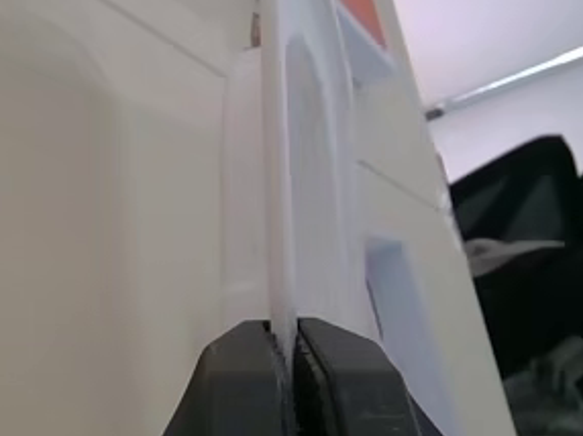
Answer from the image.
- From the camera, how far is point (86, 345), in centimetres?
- 20.1 cm
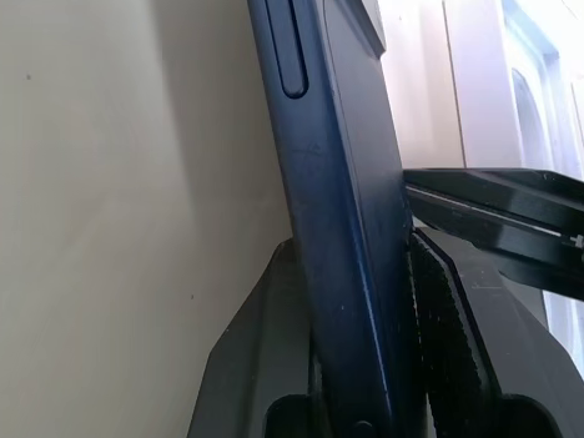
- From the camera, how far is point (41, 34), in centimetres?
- 7.7 cm
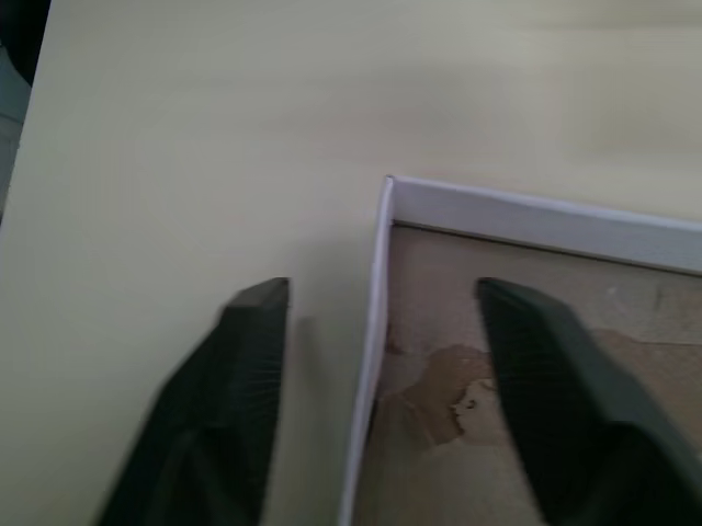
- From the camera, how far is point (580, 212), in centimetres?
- 11.3 cm
